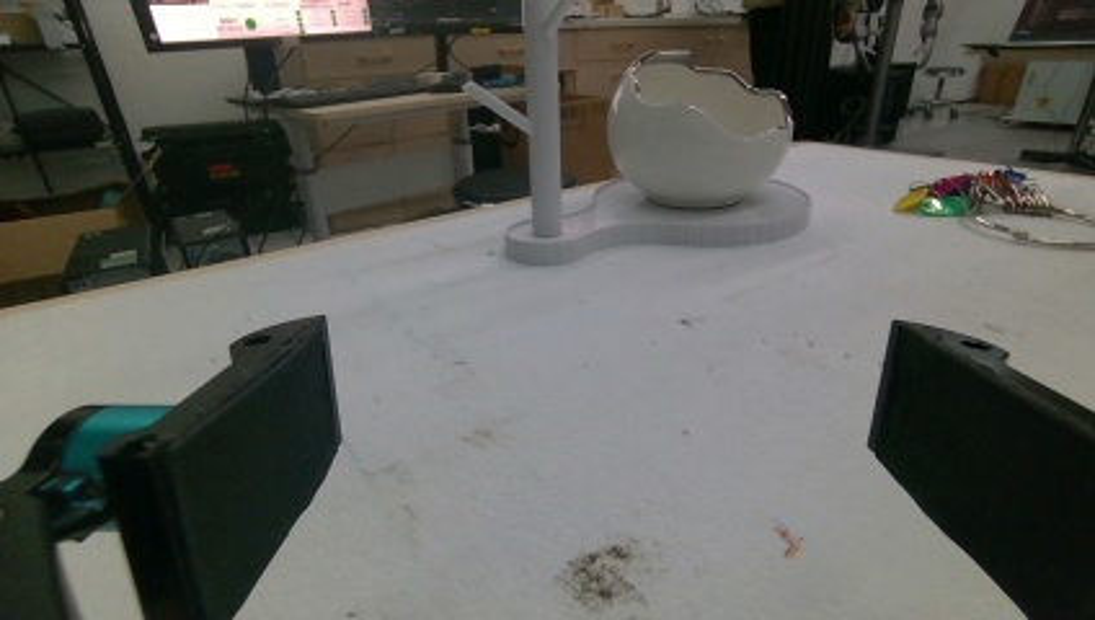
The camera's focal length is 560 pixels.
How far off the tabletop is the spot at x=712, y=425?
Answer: 0.0 cm
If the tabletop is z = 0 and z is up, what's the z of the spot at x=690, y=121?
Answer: 7.9 cm
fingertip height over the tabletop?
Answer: 8.1 cm
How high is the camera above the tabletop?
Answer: 13.9 cm
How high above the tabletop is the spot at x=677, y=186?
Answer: 3.4 cm
